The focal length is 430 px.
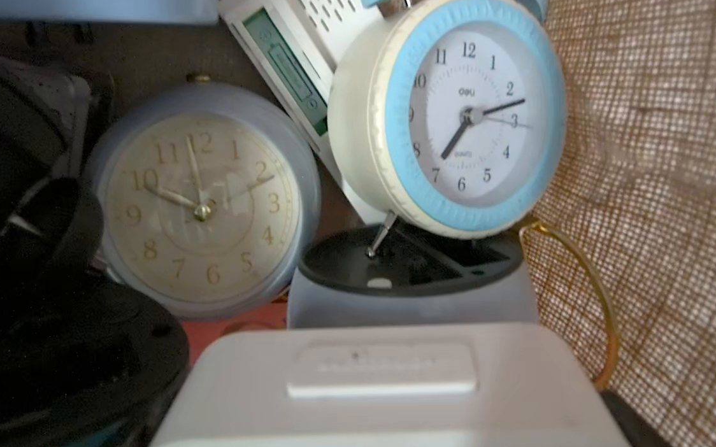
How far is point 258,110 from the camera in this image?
0.161 m

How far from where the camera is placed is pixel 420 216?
13.5cm

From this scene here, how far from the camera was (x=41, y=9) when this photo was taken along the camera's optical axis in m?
0.101

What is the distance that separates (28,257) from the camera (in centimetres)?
13.0

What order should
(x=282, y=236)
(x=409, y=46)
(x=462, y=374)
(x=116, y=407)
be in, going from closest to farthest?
(x=462, y=374) → (x=116, y=407) → (x=409, y=46) → (x=282, y=236)

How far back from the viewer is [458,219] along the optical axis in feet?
0.446

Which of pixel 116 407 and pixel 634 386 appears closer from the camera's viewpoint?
pixel 116 407

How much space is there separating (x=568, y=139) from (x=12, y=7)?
0.567 ft

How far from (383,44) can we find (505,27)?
1.64 inches

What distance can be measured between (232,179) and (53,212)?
54 millimetres

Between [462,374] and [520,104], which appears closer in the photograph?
[462,374]

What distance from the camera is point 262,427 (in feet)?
0.219

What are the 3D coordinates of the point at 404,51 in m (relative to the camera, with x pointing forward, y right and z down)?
(0.130, 0.015, -0.051)

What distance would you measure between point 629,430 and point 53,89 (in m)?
0.181

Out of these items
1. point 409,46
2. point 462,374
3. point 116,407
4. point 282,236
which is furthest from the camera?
point 282,236

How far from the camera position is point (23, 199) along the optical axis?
5.00 inches

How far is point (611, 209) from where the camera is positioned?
0.464 ft

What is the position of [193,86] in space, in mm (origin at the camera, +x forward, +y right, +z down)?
(158, -60, -48)

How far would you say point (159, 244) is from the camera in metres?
0.162

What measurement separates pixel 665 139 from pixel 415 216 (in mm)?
78

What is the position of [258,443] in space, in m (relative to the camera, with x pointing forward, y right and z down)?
(0.065, -0.014, 0.028)

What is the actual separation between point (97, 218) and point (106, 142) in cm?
3.1

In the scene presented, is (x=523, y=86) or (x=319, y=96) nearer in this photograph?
(x=523, y=86)
